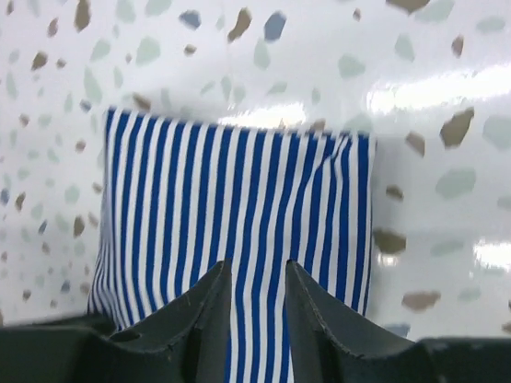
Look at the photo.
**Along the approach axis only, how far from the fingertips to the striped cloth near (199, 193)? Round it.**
Estimated 0.09 metres.

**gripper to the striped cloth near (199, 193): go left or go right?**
Hmm, left.

